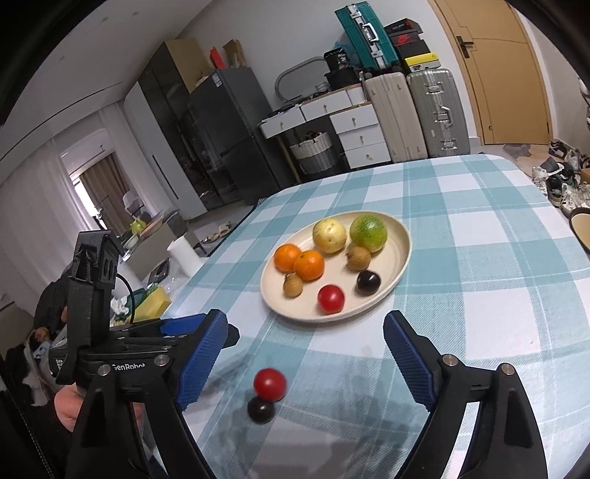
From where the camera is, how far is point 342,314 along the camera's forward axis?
19.9 centimetres

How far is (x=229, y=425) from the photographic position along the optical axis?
0.548 feet

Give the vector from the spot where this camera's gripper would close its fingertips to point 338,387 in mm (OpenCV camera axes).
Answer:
(27, 77, 39)

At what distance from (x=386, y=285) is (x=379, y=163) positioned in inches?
64.50

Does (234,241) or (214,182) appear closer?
(234,241)

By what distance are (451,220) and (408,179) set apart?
0.179 meters

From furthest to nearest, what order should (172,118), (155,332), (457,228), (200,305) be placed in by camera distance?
1. (172,118)
2. (200,305)
3. (457,228)
4. (155,332)

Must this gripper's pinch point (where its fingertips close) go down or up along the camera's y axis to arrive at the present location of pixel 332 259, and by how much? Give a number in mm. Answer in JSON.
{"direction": "up", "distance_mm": 31}

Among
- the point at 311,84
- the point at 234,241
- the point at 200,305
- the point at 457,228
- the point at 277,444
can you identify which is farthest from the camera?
the point at 311,84

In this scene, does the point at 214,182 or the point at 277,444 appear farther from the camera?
the point at 214,182

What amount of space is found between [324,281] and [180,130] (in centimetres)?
280.6

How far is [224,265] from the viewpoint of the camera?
0.442 metres

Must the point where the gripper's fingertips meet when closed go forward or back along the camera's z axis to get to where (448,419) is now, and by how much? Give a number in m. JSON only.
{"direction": "back", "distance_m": 0.088}

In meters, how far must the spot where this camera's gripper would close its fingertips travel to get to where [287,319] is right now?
0.137

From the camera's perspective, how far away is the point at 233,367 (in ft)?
0.749

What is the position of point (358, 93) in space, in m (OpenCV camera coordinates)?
(0.386, -1.180, 1.304)

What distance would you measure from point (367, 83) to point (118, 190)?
4.711m

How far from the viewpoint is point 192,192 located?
8.782 feet

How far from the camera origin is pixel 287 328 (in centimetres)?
24.7

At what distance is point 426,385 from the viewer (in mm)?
62

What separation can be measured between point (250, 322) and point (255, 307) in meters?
0.026

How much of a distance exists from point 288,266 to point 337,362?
15.5cm

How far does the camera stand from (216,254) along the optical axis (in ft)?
1.682

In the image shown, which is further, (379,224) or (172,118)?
(172,118)

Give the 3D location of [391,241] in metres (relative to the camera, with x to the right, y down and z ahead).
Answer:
(0.110, -0.017, 0.278)

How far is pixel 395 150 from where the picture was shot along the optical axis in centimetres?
146.1

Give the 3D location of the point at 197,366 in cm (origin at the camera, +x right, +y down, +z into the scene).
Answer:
(-4.3, 4.4, 7.4)
